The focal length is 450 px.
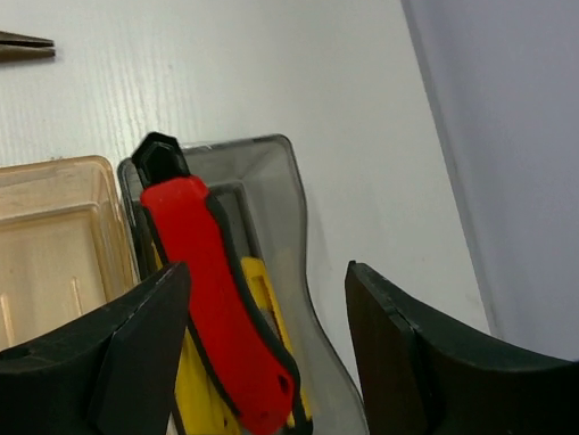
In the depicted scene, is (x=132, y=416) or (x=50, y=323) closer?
(x=132, y=416)

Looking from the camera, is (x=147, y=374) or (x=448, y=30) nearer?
(x=147, y=374)

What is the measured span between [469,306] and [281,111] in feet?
0.615

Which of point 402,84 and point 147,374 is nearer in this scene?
point 147,374

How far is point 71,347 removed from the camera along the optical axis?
7.5 centimetres

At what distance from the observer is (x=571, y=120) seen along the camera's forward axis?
27.7 cm

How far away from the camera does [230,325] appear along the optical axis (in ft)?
0.658

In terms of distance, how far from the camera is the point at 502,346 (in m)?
0.079

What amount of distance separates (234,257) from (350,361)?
4.79 inches

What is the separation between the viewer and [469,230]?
1.110 ft

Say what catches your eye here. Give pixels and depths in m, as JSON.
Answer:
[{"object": "amber bin", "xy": [19, 179], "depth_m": 0.163}, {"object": "smoky grey bin", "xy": [298, 199], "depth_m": 0.214}, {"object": "red-handled cutter", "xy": [218, 303], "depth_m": 0.196}]

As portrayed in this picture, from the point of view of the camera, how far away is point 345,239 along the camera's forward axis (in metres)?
0.289

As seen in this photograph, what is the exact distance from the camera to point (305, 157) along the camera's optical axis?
0.289 meters

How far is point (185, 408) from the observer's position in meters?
0.209

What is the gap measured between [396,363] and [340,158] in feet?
0.724

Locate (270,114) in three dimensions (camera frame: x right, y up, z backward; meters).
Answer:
(-0.012, 0.066, -0.285)

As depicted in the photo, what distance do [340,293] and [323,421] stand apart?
8.5 cm

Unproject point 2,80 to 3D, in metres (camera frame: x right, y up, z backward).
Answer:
(-0.150, 0.072, -0.224)
